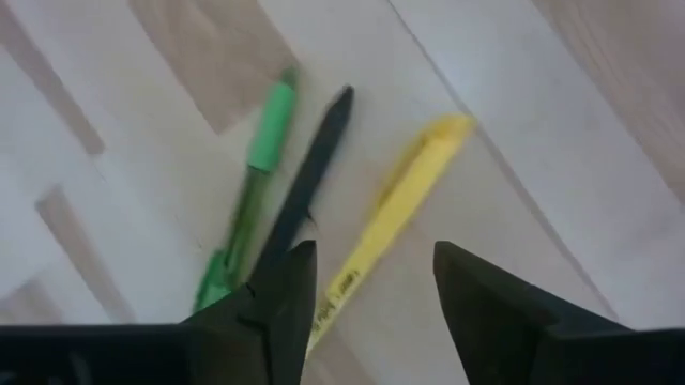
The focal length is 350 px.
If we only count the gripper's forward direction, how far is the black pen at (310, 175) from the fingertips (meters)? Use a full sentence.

The remaining forward travel before the fingers are even with the black pen at (310, 175) is 0.034 m.

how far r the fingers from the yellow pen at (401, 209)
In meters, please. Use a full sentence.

The yellow pen at (401, 209) lies roughly 0.028 m from the fingertips.

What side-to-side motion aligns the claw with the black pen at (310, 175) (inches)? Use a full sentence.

Centering the tool tip on the black pen at (310, 175) calls for a sideways translation of 0.9 in left.

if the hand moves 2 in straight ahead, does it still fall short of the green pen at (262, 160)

nope

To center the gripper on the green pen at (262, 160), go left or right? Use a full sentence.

With the gripper as reference, the green pen at (262, 160) sits to the left.

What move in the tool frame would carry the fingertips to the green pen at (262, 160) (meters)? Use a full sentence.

The TCP reaches the green pen at (262, 160) after a tool-frame translation of 0.042 m left, 0.021 m up and 0.035 m forward.

